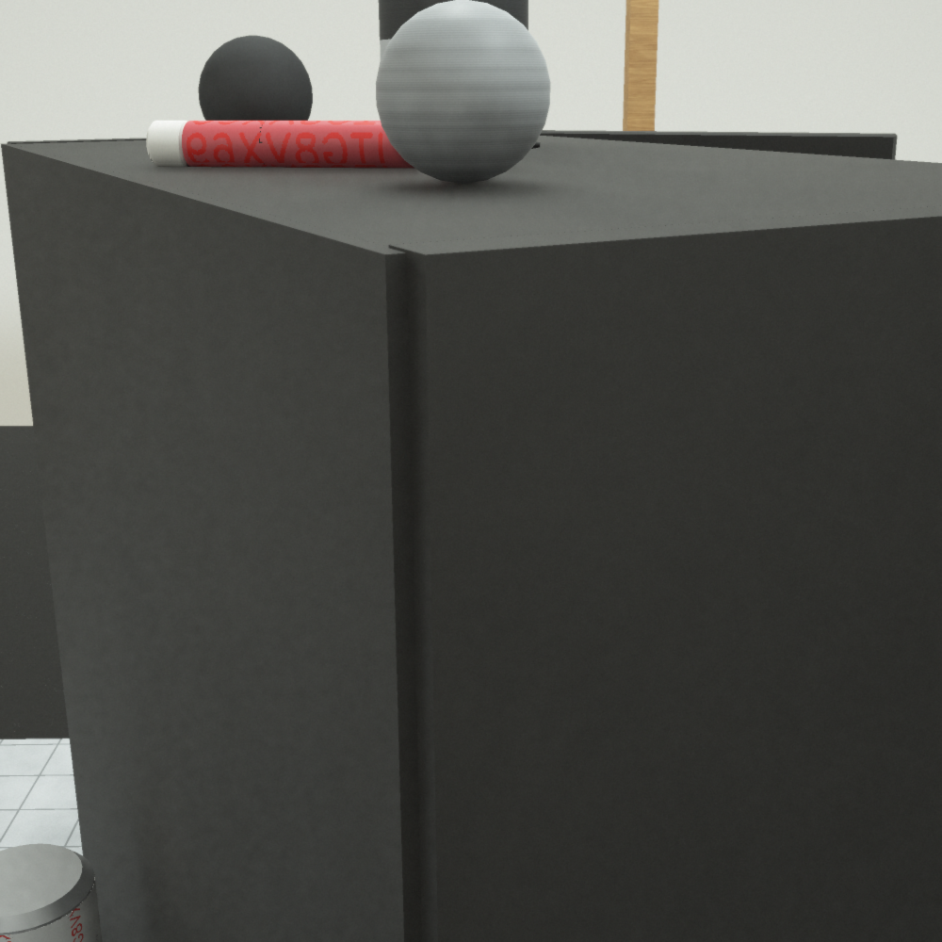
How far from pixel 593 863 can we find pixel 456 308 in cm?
10.8

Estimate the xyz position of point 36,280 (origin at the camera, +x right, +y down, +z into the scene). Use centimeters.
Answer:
(-17.4, -7.6, 50.3)

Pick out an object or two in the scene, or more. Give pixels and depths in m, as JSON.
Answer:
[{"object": "ball", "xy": [254, 82], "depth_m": 0.424}]

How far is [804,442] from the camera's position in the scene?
8.93 inches

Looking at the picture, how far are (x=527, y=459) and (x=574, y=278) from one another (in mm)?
29

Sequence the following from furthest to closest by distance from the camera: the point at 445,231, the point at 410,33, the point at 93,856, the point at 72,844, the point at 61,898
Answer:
the point at 72,844 → the point at 93,856 → the point at 61,898 → the point at 410,33 → the point at 445,231

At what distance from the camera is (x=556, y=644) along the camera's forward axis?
0.699 feet

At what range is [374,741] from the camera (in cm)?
22.2

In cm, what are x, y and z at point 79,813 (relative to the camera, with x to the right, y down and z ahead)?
(-19.6, 17.2, 62.9)

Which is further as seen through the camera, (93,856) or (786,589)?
(93,856)

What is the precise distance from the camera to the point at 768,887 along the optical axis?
254 millimetres

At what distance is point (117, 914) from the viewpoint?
0.56 metres

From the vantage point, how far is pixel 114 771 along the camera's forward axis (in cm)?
50.4

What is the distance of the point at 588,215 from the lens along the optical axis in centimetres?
23.9

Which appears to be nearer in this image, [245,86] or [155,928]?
[245,86]

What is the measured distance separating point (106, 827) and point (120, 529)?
19.4 centimetres

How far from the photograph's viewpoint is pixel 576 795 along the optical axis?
224 mm

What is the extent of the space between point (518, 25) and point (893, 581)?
0.15 metres
